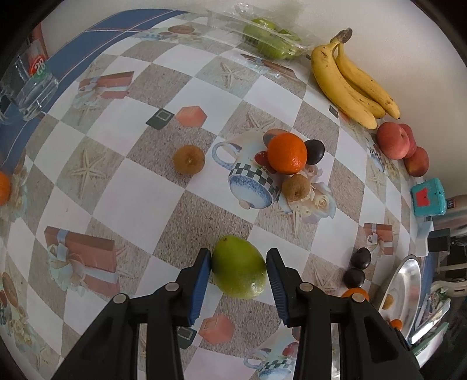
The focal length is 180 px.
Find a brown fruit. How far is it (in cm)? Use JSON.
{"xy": [188, 158], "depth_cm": 13.3}
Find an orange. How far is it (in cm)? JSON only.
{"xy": [286, 148], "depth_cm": 14.6}
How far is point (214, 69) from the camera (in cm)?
17.9
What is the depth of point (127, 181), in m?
0.135
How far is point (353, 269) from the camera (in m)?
0.165
